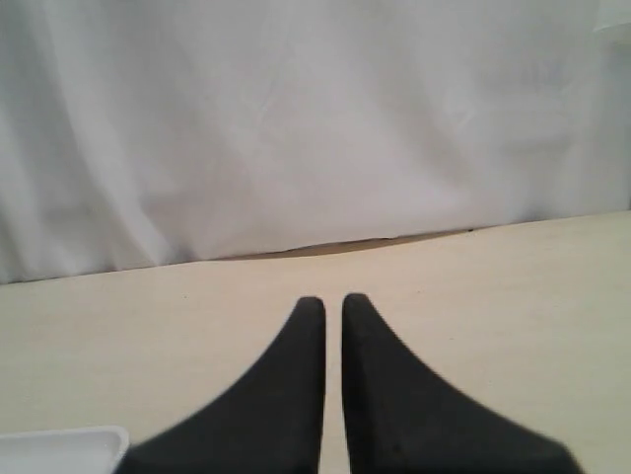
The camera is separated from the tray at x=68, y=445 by 0.434 metres.
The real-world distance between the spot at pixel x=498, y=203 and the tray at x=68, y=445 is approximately 0.624 metres.
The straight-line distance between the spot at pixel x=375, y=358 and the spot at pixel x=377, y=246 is 0.681 metres.
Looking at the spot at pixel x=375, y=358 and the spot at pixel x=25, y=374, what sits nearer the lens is the spot at pixel x=375, y=358.
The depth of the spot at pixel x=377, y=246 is 0.759 metres.
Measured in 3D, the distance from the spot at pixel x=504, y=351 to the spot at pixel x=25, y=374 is 0.519 metres.
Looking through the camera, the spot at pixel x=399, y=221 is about 0.754 metres away.
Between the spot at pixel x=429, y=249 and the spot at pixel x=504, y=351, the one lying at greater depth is the spot at pixel x=429, y=249.
